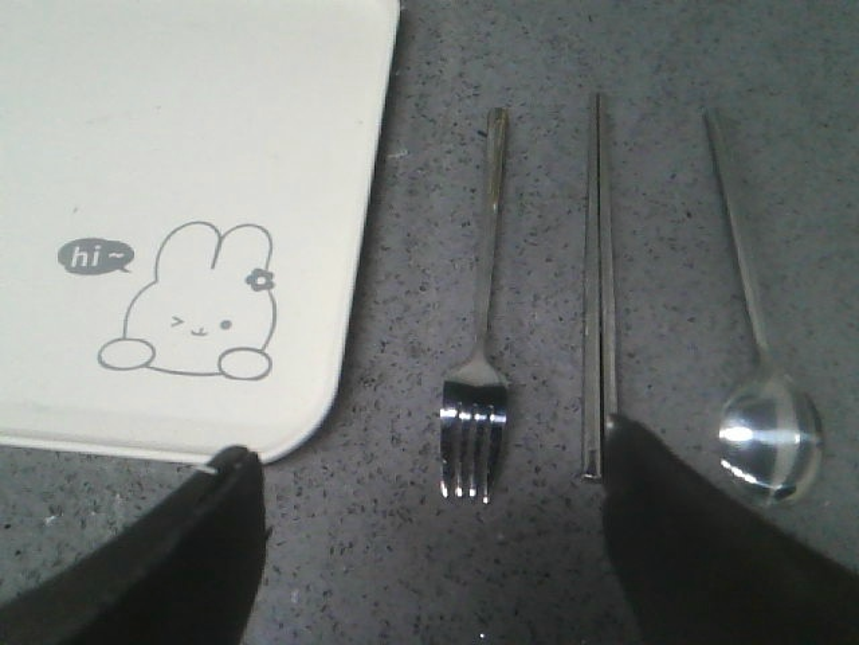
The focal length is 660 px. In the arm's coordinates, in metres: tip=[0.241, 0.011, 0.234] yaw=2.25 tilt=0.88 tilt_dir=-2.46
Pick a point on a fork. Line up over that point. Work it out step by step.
Fork: pixel (475, 389)
Spot straight below the gripper: (444, 587)
Gap right in the picture ≈ 0.014 m
Gap up in the picture ≈ 0.068 m
Picture right, in the arm's axes = (cos(yaw), sin(yaw)) = (cos(2.25), sin(2.25)) = (-0.628, 0.778)
Picture up, in the arm's axes = (-sin(yaw), cos(yaw)) = (-0.778, -0.628)
Move = gap right · picture right + gap up · picture up = 0.014 · (-0.628, 0.778) + 0.068 · (-0.778, -0.628) = (-0.062, -0.032) m
Target = tip + move = (0.241, 0.011) + (-0.062, -0.032) = (0.179, -0.021) m
Distance to move = √((-0.062)² + (-0.032)²) = 0.070 m
Lined up before moving (within 0.02 m)? 0.070 ≥ 0.02, so no
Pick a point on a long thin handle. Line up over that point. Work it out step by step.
Long thin handle: pixel (497, 121)
Spot straight below the gripper: (444, 587)
Gap right in the picture ≈ 0.031 m
Gap up in the picture ≈ 0.204 m
Picture right, in the arm's axes = (cos(yaw), sin(yaw)) = (cos(2.25), sin(2.25)) = (-0.628, 0.778)
Picture up, in the arm's axes = (-sin(yaw), cos(yaw)) = (-0.778, -0.628)
Move = gap right · picture right + gap up · picture up = 0.031 · (-0.628, 0.778) + 0.204 · (-0.778, -0.628) = (-0.178, -0.104) m
Target = tip + move = (0.241, 0.011) + (-0.178, -0.104) = (0.063, -0.093) m
Distance to move = √((-0.178)² + (-0.104)²) = 0.206 m
Lined up before moving (within 0.02 m)? 0.206 ≥ 0.02, so no
